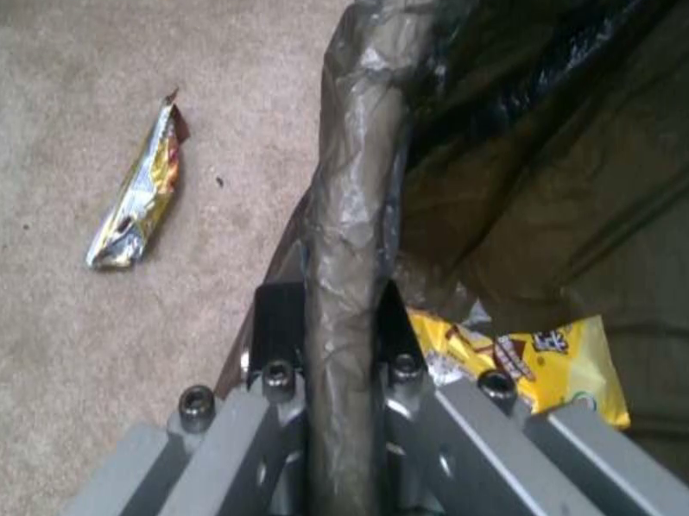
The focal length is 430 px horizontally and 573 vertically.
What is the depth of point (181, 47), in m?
0.66
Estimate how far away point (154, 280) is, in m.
0.45
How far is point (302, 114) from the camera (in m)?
0.60
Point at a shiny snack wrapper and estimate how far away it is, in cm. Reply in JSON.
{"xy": [148, 188], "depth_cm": 46.9}
